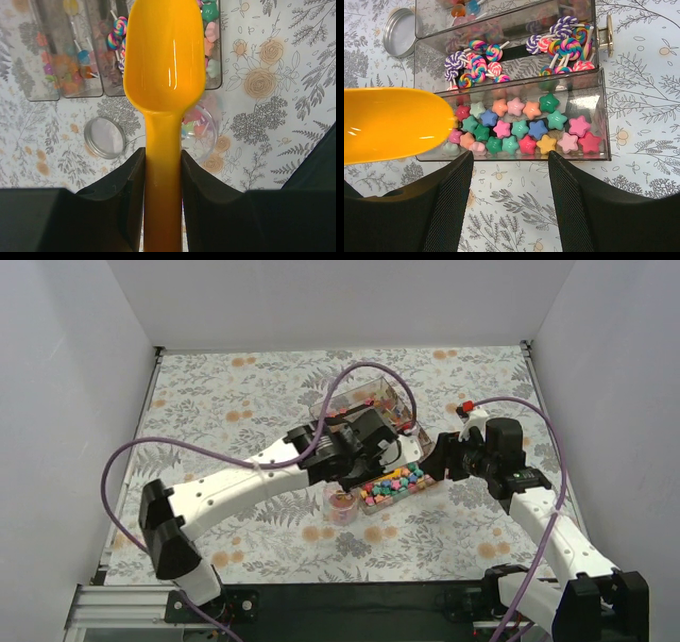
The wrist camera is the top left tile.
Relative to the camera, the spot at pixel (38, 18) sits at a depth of 34.9 cm.
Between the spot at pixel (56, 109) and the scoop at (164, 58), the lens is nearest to the scoop at (164, 58).
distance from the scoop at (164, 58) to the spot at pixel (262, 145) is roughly 22.4 cm
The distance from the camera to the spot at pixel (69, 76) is 36.6 cm.
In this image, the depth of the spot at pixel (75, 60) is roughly 35.2 cm.
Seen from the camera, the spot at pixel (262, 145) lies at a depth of 30.9 cm.
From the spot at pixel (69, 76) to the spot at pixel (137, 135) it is 16.1 cm.
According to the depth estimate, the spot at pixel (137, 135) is 37.5 cm from the camera.
